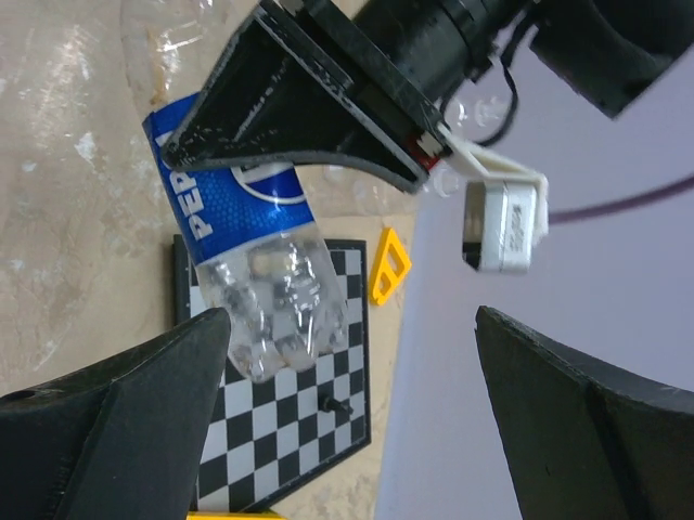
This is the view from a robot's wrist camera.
The range from the camera to pixel [59, 157] is 0.347 metres.
The range from the camera to pixel [185, 333] is 0.116 metres.
Pixel [432, 438] appears at a camera distance of 0.722 metres.
The estimated depth of pixel [510, 180] from the camera is 0.188 metres.
Pixel [93, 252] sits 0.368 metres from the camera.
